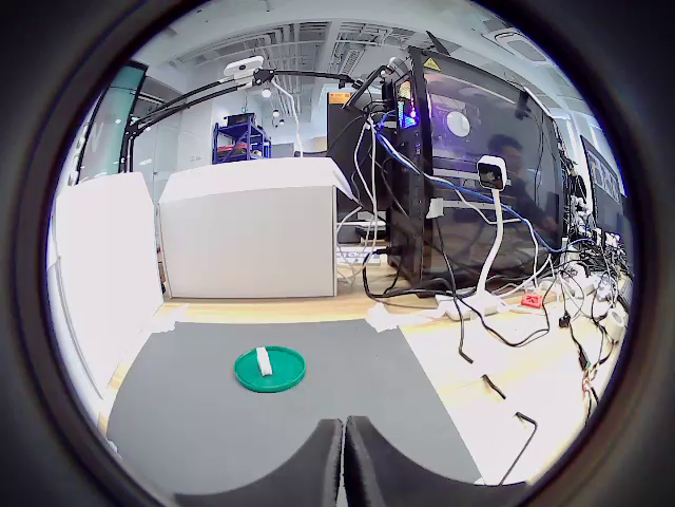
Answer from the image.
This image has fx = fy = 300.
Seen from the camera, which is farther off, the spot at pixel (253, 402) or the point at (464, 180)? the point at (464, 180)
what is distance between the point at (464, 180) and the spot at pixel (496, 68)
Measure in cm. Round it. 345 cm
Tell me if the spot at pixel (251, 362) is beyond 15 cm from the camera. yes
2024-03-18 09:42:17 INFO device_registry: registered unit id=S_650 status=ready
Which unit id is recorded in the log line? S_650
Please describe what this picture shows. The picture is a fisheye view of a workbench with a grey mat, a small round item on it, white boxes, and a large dark enclosure surrounded by cables.
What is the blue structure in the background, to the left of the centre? A shelving unit
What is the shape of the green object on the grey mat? The green object is round.
